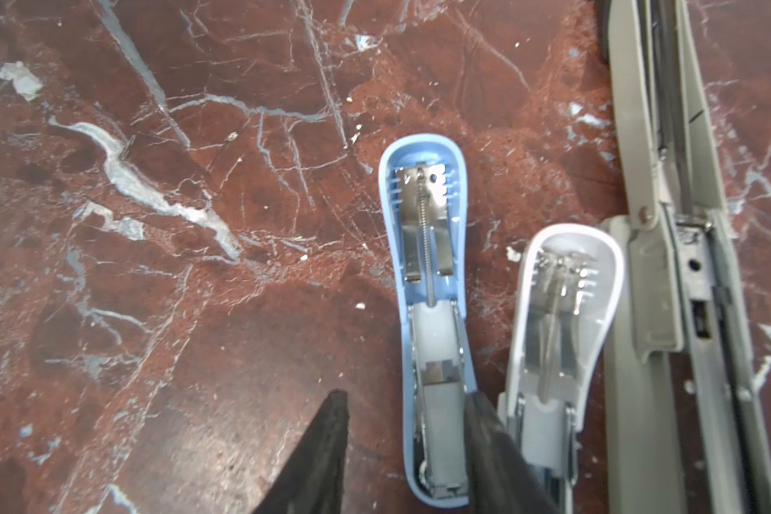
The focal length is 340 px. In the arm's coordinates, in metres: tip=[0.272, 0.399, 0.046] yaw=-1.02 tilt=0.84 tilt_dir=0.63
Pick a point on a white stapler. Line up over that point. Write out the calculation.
White stapler: pixel (565, 283)
Spot straight below the gripper: (401, 399)
Gap right in the picture: about 0.052 m
Gap up in the picture: about 0.031 m
Picture right, in the arm's axes = (cos(yaw), sin(yaw)) = (cos(-1.02), sin(-1.02)) = (0.523, -0.852)
Picture up, in the arm's axes = (-sin(yaw), cos(yaw)) = (0.852, 0.523)
Move = gap right * picture right + gap up * picture up = 0.052 * (0.523, -0.852) + 0.031 * (0.852, 0.523) = (0.054, -0.028) m
New position = tip + move = (0.272, 0.399) + (0.054, -0.028) = (0.326, 0.371) m
Distance to move = sqrt(0.054^2 + (-0.028)^2) = 0.061 m
Lined up to begin with (within 0.02 m)? 0.061 >= 0.02, so no
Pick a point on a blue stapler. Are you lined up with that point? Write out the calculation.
Blue stapler: pixel (421, 230)
Spot straight below the gripper: (401, 399)
Gap right in the picture: about 0.008 m
Gap up in the picture: about 0.049 m
Picture right, in the arm's axes = (cos(yaw), sin(yaw)) = (cos(-1.02), sin(-1.02)) = (0.523, -0.852)
Picture up, in the arm's axes = (-sin(yaw), cos(yaw)) = (0.852, 0.523)
Move = gap right * picture right + gap up * picture up = 0.008 * (0.523, -0.852) + 0.049 * (0.852, 0.523) = (0.046, 0.019) m
New position = tip + move = (0.272, 0.399) + (0.046, 0.019) = (0.318, 0.418) m
Distance to move = sqrt(0.046^2 + 0.019^2) = 0.050 m
Lined up (within 0.02 m)? 0.050 >= 0.02, so no
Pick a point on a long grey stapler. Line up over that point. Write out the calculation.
Long grey stapler: pixel (666, 114)
Spot straight below the gripper: (401, 399)
Gap right in the picture: about 0.101 m
Gap up in the picture: about 0.090 m
Picture right, in the arm's axes = (cos(yaw), sin(yaw)) = (cos(-1.02), sin(-1.02)) = (0.523, -0.852)
Picture up, in the arm's axes = (-sin(yaw), cos(yaw)) = (0.852, 0.523)
Move = gap right * picture right + gap up * picture up = 0.101 * (0.523, -0.852) + 0.090 * (0.852, 0.523) = (0.130, -0.039) m
New position = tip + move = (0.272, 0.399) + (0.130, -0.039) = (0.402, 0.360) m
Distance to move = sqrt(0.130^2 + (-0.039)^2) = 0.136 m
Lined up to begin with (within 0.02 m)? 0.136 >= 0.02, so no
